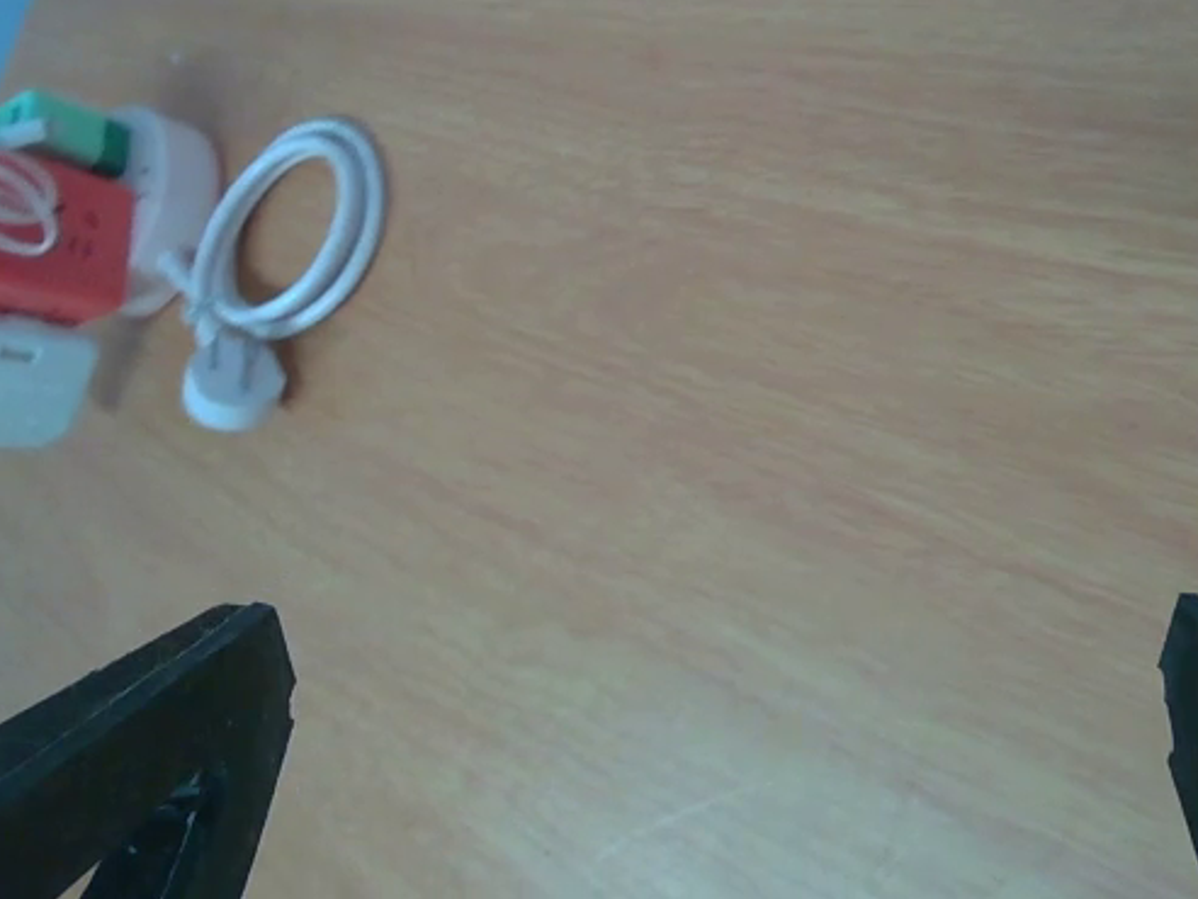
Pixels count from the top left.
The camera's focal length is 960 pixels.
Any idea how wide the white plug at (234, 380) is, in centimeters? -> I'd estimate 3.7 centimeters.
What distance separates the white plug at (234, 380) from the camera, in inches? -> About 14.9 inches.
